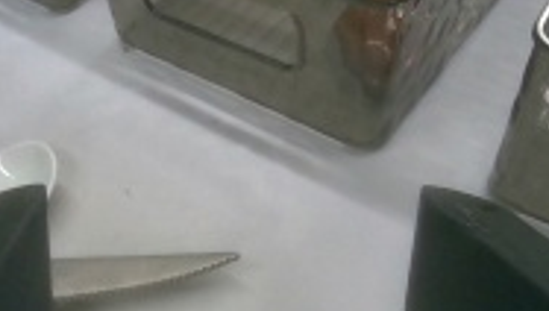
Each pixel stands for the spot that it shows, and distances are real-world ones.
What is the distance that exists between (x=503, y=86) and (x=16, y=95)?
0.746 feet

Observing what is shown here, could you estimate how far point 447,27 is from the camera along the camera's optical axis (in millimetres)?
276

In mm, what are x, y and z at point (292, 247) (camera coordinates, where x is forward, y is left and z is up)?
(247, -6, -35)

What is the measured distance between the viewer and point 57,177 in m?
0.273

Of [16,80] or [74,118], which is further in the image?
[16,80]

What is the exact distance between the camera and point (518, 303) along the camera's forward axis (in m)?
0.080

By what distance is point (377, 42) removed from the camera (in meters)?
0.230

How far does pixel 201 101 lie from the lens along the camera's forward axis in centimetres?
29.8

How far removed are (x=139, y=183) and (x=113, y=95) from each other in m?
0.058

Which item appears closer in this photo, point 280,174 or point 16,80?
point 280,174

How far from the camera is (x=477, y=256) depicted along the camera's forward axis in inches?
3.43

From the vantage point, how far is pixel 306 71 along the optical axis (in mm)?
259

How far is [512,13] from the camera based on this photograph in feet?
1.069

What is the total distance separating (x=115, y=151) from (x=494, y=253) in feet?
0.726

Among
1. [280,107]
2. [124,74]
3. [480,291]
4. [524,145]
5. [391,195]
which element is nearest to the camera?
[480,291]

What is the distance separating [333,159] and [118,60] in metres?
0.124

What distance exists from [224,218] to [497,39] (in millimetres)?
155

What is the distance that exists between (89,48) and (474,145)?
192 mm

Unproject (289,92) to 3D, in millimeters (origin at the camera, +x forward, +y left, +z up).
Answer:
(274, -5, 26)

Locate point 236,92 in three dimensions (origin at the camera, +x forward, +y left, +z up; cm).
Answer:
(29.7, 1.8, 2.9)

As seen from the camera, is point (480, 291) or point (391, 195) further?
point (391, 195)

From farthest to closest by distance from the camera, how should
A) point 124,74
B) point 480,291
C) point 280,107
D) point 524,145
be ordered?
point 124,74
point 280,107
point 524,145
point 480,291

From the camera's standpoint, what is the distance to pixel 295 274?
24.0cm
